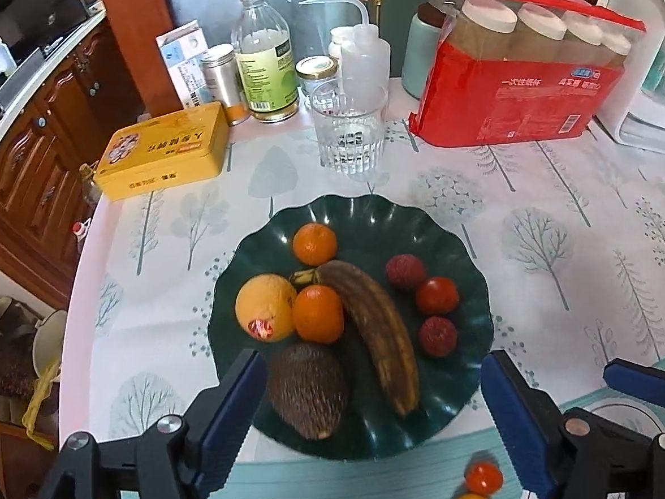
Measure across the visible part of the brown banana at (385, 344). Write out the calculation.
Actual size ≈ 12.7 cm
Opposite edges: (325, 263), (419, 389)
Apparent size = √((419 − 325)² + (389 − 263)²) = 157 px
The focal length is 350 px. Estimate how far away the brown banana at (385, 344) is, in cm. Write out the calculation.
Distance = focal length × actual size ÷ apparent size = 350 × 12.7 ÷ 157 = 28.3 cm
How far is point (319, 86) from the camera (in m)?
0.410
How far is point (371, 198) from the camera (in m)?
0.340
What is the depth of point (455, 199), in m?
0.375
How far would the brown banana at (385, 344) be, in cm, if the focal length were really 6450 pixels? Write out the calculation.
Distance = focal length × actual size ÷ apparent size = 6450 × 12.7 ÷ 157 = 521.8 cm
